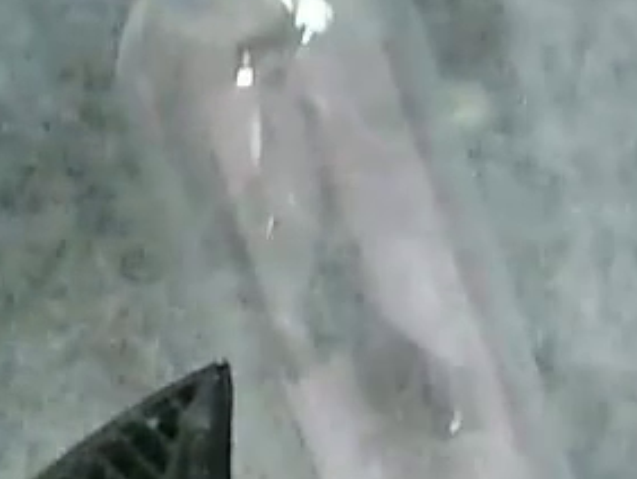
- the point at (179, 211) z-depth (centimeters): 16
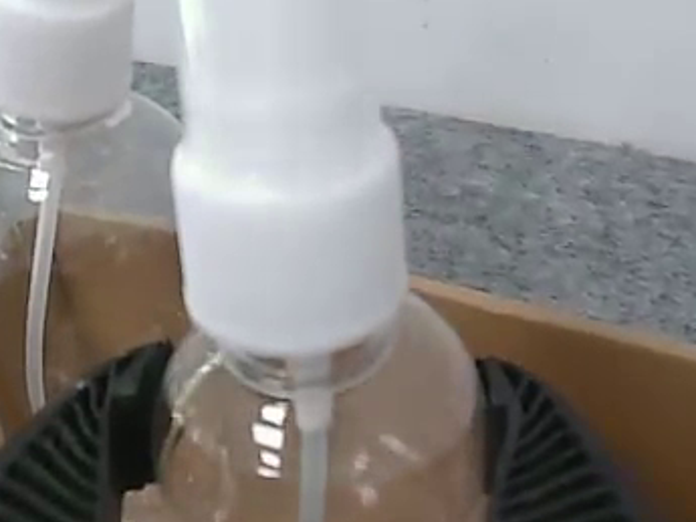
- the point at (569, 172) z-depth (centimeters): 31
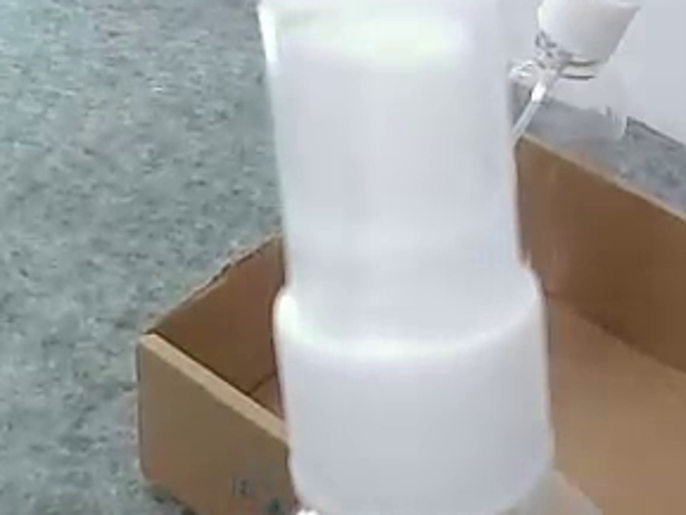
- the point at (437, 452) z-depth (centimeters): 9
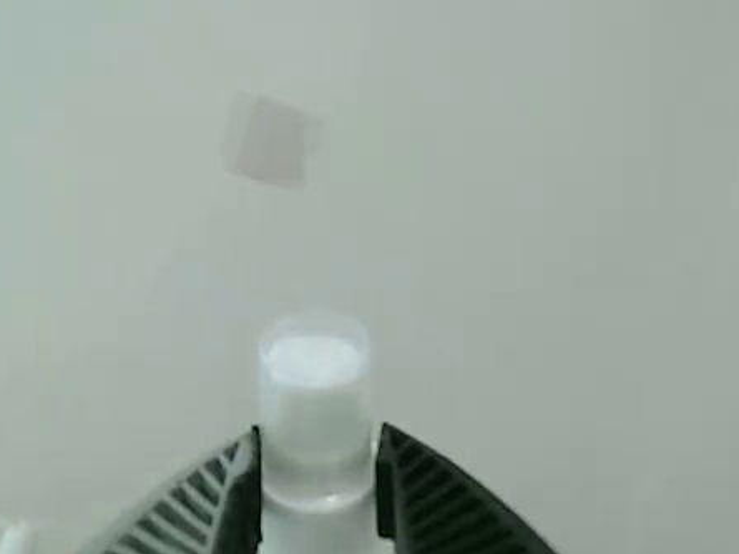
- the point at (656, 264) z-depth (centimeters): 82
